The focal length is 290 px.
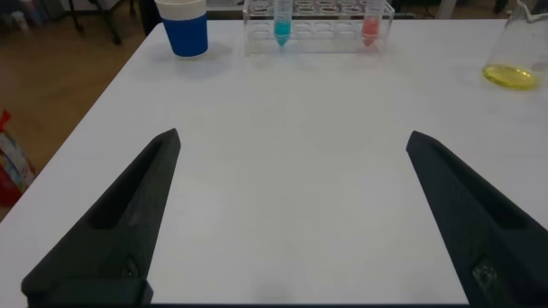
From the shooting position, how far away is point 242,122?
1.194ft

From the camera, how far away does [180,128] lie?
356 millimetres

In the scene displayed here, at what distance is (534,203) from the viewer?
0.278m

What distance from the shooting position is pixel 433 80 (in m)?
0.440

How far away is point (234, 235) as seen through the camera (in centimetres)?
25.3

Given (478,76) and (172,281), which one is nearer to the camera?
(172,281)

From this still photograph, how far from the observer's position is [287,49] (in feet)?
1.689

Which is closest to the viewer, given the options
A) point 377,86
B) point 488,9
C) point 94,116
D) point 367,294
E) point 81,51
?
point 367,294

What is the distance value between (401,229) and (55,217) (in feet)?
1.032

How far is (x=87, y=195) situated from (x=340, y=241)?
244mm

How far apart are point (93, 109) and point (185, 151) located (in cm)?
16.3

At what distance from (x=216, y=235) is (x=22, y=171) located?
127.3 centimetres

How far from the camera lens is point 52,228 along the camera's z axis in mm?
257

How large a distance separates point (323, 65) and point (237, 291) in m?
0.371

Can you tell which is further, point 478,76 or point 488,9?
point 488,9

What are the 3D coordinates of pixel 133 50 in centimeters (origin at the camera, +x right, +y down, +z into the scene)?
(-104.9, -77.3, 214.8)

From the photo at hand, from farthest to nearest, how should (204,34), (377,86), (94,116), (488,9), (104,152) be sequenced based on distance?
(488,9) > (204,34) > (377,86) > (94,116) > (104,152)

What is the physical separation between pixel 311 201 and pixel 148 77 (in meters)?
0.328

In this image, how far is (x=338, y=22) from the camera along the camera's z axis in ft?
1.803

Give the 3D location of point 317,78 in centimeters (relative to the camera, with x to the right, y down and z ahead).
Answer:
(6.6, -11.5, 44.2)

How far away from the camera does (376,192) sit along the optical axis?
28.6 centimetres

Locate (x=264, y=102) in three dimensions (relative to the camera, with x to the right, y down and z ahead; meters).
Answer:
(-0.013, -0.071, 0.397)

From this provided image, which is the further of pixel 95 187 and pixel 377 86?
pixel 377 86
